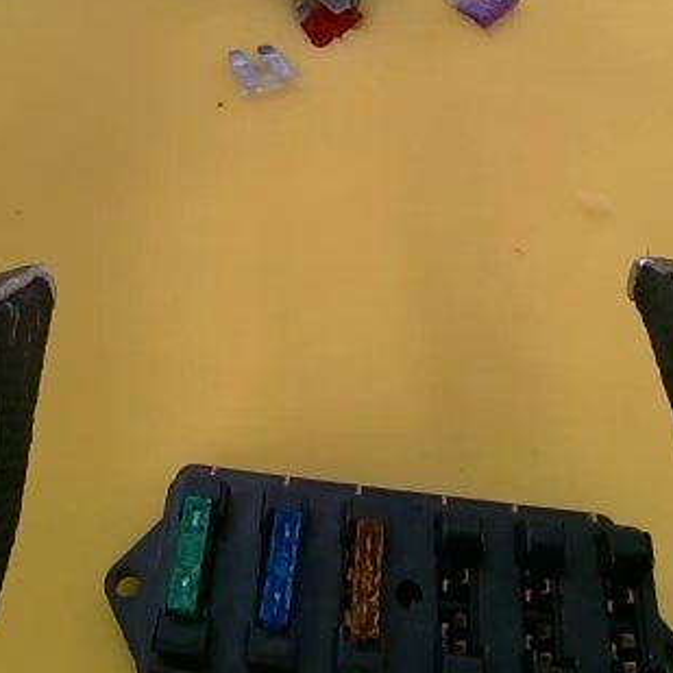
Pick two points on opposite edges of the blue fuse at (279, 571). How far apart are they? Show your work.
Physical size: about 2.1 cm
Opposite edges: (273, 632), (287, 511)
Size in the image = sqrt((287 - 273)^2 + (632 - 511)^2) = 122 px
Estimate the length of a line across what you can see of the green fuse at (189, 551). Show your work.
Physical size: about 2.1 cm
Opposite edges: (181, 614), (196, 497)
Size in the image = sqrt((196 - 181)^2 + (614 - 497)^2) = 118 px
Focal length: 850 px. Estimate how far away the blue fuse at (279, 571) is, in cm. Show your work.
Depth = focal length * physical size / size in the image = 850 * 2.1 / 122 = 14.6 cm
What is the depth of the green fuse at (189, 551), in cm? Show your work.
Depth = focal length * physical size / size in the image = 850 * 2.1 / 118 = 15.1 cm
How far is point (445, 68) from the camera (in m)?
0.27
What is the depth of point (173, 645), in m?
0.14
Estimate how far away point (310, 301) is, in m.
0.21
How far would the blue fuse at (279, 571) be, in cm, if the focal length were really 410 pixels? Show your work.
Depth = focal length * physical size / size in the image = 410 * 2.1 / 122 = 7.1 cm
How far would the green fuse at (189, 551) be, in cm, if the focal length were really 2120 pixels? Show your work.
Depth = focal length * physical size / size in the image = 2120 * 2.1 / 118 = 37.7 cm
